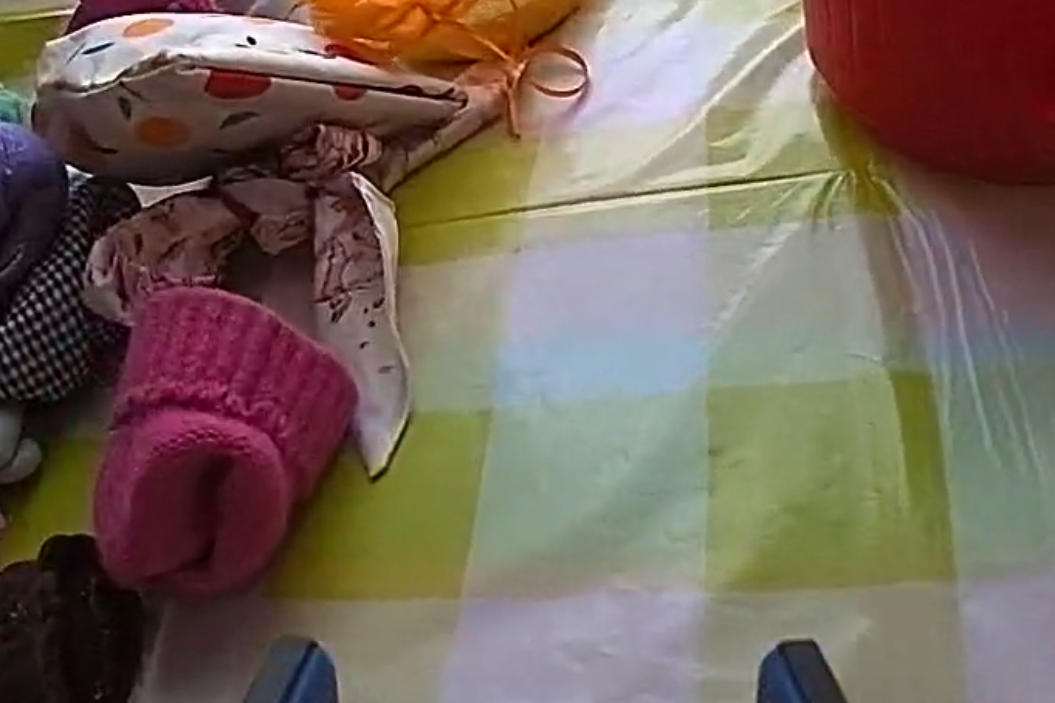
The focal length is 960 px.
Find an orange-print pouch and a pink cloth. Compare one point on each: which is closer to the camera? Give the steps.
Orange-print pouch: at (168, 98), depth ≈ 24.9 cm
Pink cloth: at (228, 412), depth ≈ 21.5 cm
Comparison: 21.5 < 24.9
Closer: pink cloth
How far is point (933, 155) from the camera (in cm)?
25.4
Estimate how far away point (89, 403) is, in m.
0.301
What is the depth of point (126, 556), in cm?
20.7
